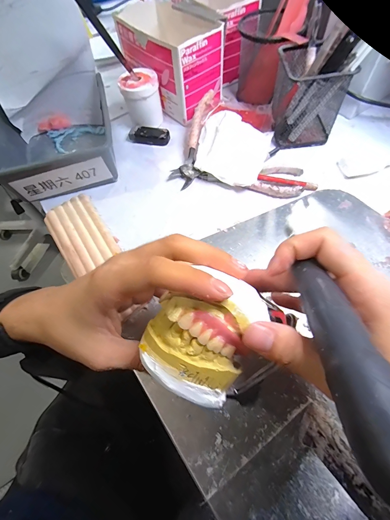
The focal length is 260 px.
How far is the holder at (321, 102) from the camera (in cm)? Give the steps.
Edge pixels: (305, 43), (304, 147)
Physical span ~ 13.8 cm
Apparent span = sqrt((305 - 304)**2 + (147 - 43)**2) = 104 px
Depth = focal length * physical span / apparent span = 260 * 13.8 / 104 = 34.5 cm
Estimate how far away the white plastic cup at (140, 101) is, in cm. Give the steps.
Edge pixels: (136, 68), (144, 126)
Physical span ~ 8.8 cm
Apparent span = sqrt((144 - 136)**2 + (126 - 68)**2) = 59 px
Depth = focal length * physical span / apparent span = 260 * 8.8 / 59 = 38.8 cm
